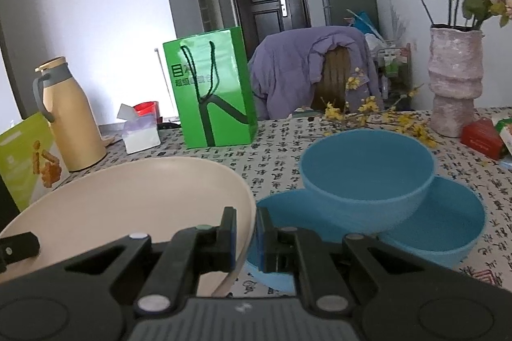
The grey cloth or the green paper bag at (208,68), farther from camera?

The grey cloth

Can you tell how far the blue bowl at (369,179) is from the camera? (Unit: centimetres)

36.8 centimeters

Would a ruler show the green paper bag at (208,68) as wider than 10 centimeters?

Yep

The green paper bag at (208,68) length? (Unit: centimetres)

28.8 centimeters

